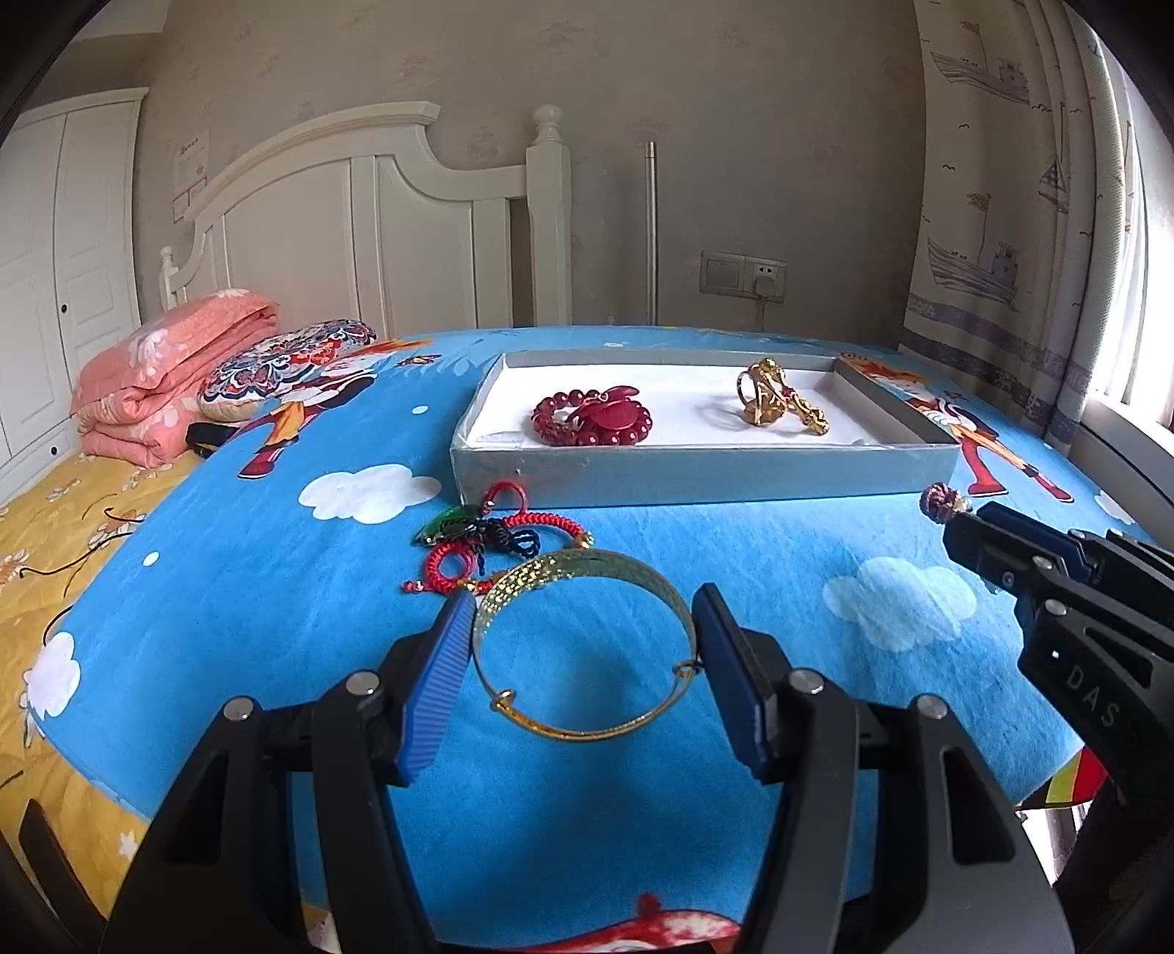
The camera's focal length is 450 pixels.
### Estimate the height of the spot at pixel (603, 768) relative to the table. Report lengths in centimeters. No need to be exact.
about 0 cm

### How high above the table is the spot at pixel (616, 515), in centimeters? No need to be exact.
about 0 cm

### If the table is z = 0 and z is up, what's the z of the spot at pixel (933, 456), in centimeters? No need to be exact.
about 3 cm

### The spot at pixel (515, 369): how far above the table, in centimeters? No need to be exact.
about 2 cm

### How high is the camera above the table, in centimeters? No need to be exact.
about 12 cm

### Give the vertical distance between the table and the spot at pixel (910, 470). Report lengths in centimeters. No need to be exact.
about 2 cm

